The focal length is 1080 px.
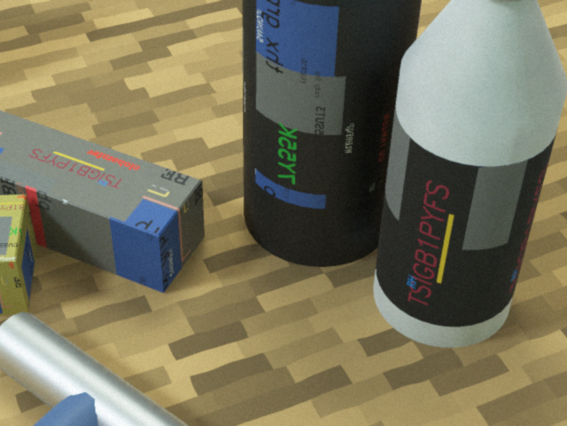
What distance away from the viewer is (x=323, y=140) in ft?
1.531

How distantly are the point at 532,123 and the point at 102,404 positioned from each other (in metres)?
0.202

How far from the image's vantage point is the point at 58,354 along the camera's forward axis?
45.1cm

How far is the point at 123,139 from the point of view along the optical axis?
587 mm

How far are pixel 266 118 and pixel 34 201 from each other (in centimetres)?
12.0

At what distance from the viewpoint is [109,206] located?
0.494 m

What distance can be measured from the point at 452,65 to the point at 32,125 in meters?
0.230

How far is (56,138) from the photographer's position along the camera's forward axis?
0.526 meters

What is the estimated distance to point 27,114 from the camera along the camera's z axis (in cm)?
60.0

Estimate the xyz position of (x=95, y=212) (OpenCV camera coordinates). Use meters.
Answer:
(-0.086, 0.000, 0.492)

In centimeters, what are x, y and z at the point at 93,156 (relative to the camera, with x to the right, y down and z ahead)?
(-9.1, -2.7, 51.8)

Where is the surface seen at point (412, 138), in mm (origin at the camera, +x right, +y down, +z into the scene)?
(50, -29, 422)

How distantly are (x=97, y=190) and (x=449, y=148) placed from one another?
17.6 cm

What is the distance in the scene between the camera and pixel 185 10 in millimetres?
674

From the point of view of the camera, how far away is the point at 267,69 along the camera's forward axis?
1.486 feet

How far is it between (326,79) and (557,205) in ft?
0.579

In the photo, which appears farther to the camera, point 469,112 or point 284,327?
point 284,327

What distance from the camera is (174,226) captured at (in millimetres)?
495

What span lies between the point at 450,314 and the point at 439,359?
0.081 feet
